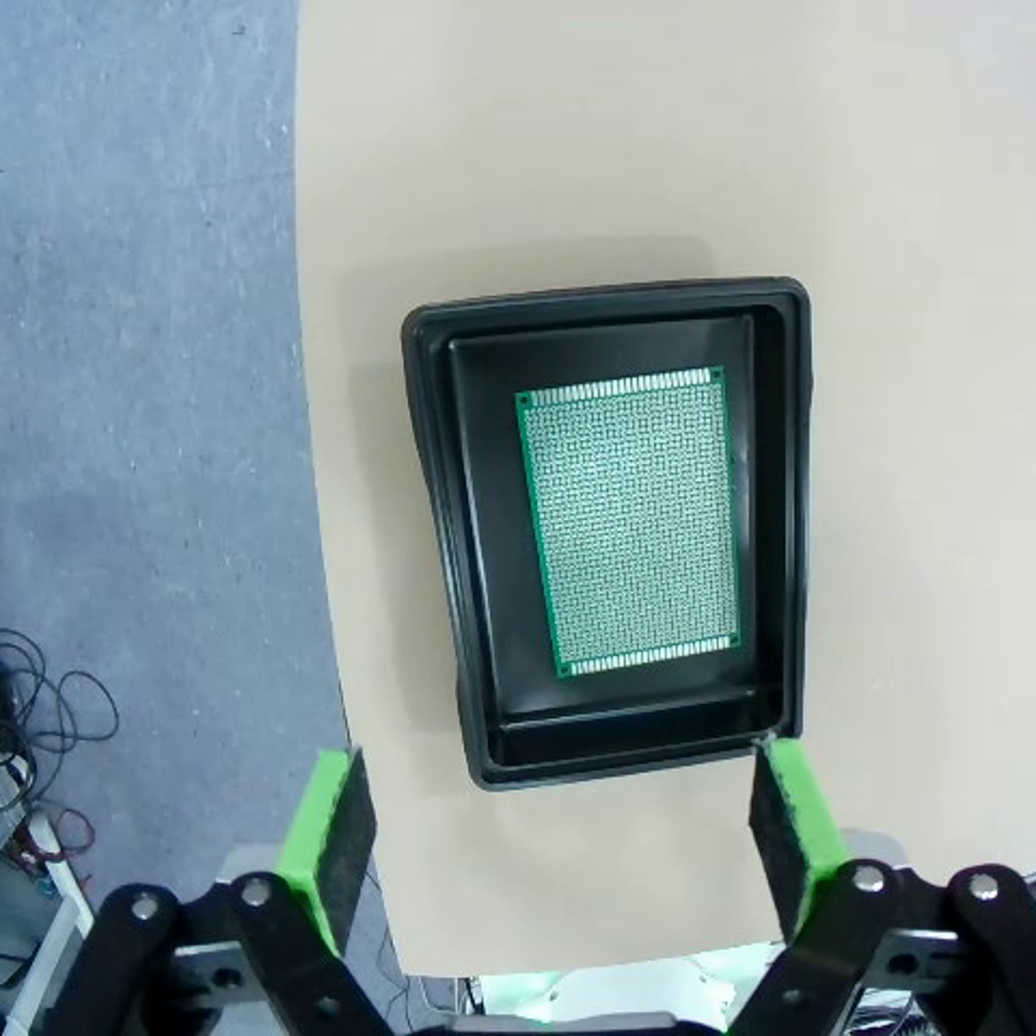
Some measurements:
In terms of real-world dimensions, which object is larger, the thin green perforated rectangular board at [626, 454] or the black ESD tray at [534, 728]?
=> The black ESD tray
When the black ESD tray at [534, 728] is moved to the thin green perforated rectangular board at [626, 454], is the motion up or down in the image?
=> Up
